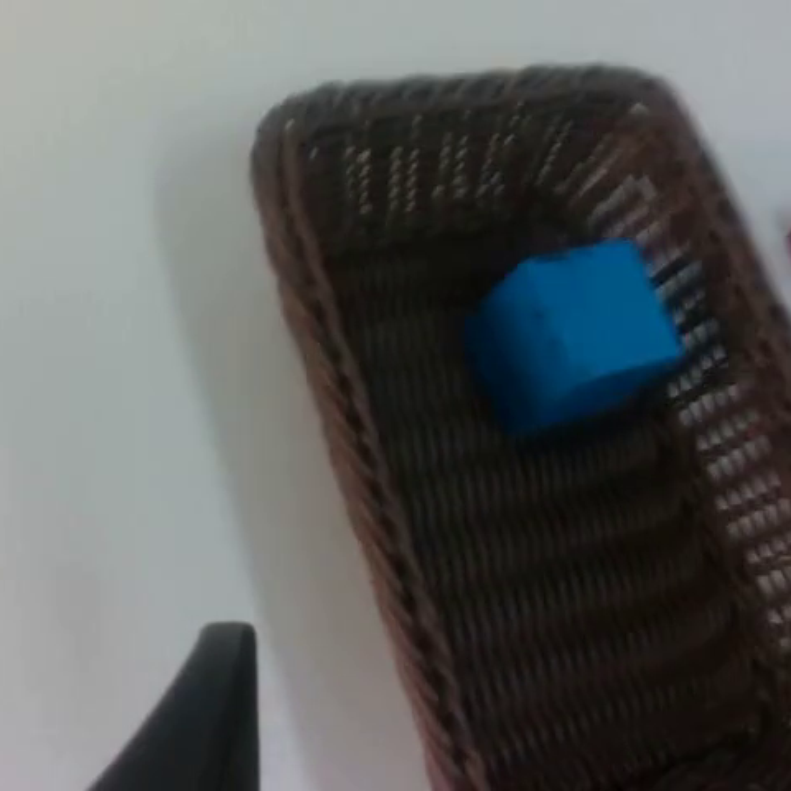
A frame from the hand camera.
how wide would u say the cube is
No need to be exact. ~74mm.
